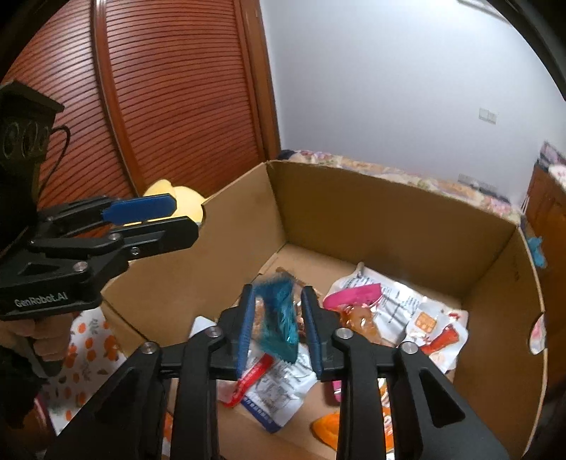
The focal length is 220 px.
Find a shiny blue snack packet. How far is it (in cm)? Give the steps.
Pixel: (279, 329)
Edge pixels: (263, 321), (296, 318)
Span in the image = √((296 - 263)² + (321 - 318)²) = 33 px
Actual span ≈ 1.7 cm
Depth = focal length · actual span / span in the image = 220 · 1.7 / 33 = 11.3 cm
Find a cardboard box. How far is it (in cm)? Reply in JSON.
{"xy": [313, 221], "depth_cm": 26.9}
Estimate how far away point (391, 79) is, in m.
1.19
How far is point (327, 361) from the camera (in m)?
0.07
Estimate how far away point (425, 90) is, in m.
1.08
